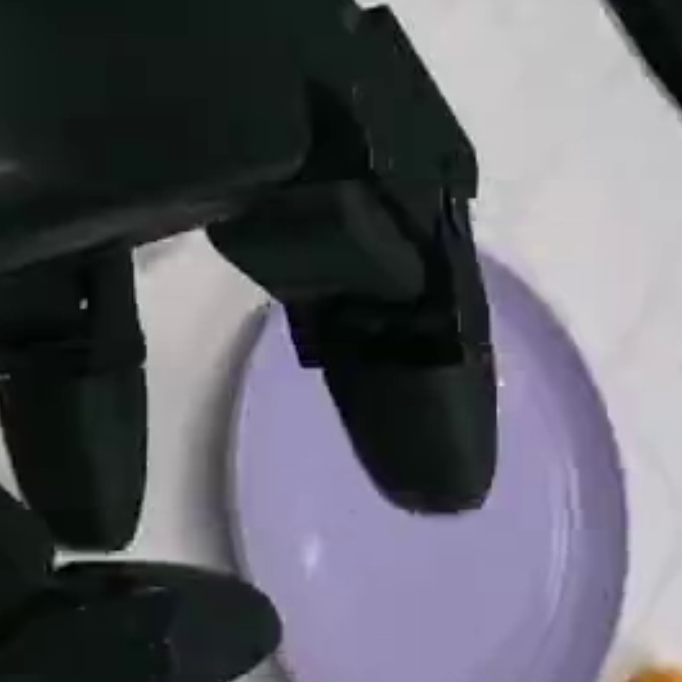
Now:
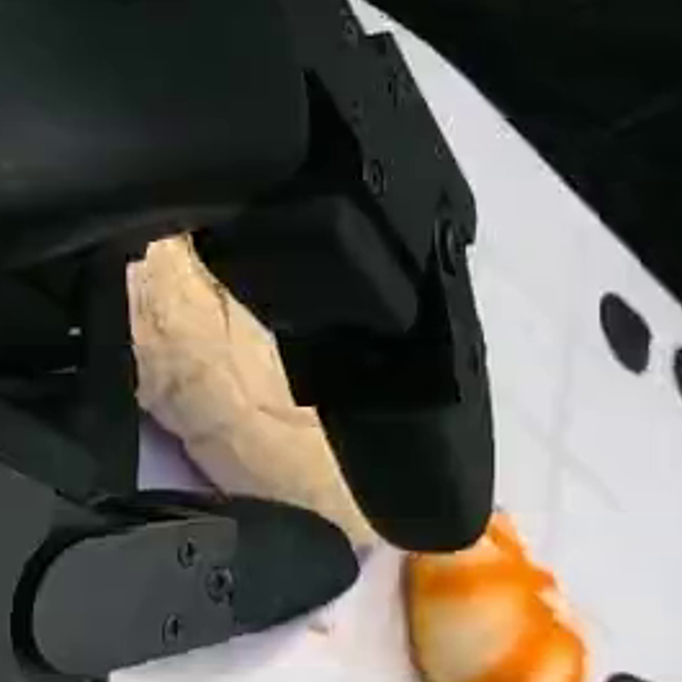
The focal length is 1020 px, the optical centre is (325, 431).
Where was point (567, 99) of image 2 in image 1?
out of view
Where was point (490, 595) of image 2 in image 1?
out of view
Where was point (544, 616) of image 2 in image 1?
out of view
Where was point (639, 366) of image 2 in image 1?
out of view
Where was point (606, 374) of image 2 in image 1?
out of view
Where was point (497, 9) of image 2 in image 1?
out of view
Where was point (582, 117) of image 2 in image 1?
out of view
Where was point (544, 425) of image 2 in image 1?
out of view
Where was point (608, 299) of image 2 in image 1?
out of view
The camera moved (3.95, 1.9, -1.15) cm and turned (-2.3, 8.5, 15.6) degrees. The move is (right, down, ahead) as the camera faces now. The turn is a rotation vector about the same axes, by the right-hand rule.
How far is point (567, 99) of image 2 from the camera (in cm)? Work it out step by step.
Same point in image 1: out of view, so can't triangulate
Estimated depth ≈ 88.1 cm
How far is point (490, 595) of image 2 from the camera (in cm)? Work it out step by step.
Same point in image 1: out of view, so can't triangulate
Estimated depth ≈ 42.4 cm
